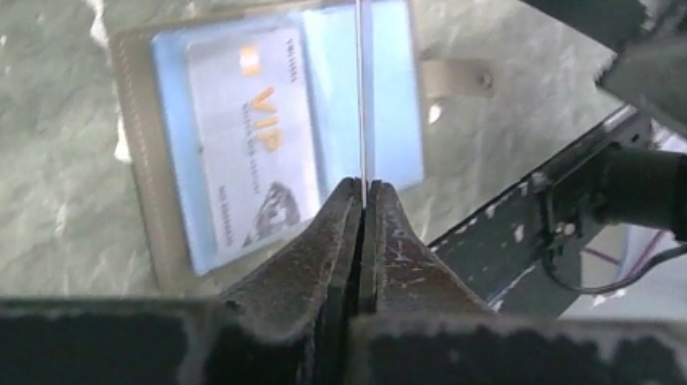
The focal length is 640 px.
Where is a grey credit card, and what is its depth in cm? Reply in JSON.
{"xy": [247, 76], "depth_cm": 25.6}
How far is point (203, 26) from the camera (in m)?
0.24
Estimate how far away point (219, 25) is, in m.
0.25
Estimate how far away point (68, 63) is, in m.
0.22
